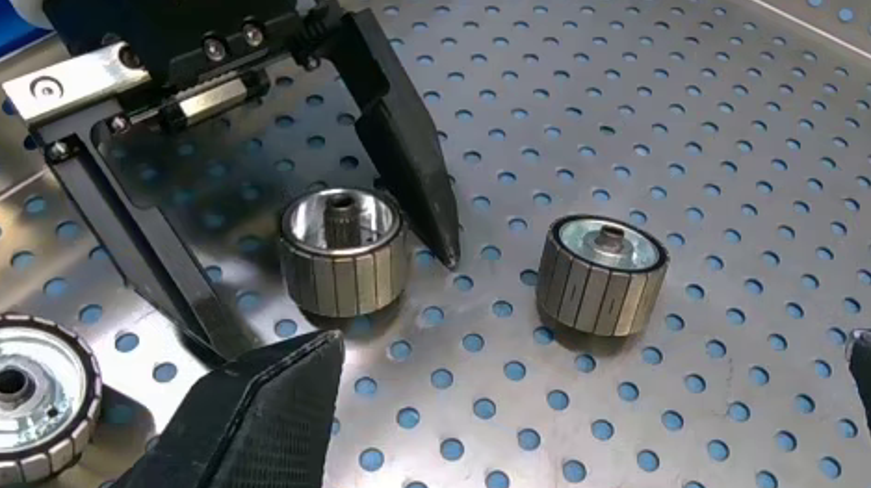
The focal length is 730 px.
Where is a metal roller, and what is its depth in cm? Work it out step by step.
Location: (602, 269)
Endpoints: (544, 260), (658, 292)
Span in the image = sqrt((658 - 544)**2 + (292 - 260)**2) = 118 px
Actual span ~ 3.5 cm
Depth = focal length * actual span / span in the image = 730 * 3.5 / 118 = 21.7 cm
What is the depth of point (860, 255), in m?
0.268
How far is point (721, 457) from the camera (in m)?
0.215
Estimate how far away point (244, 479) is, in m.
0.068
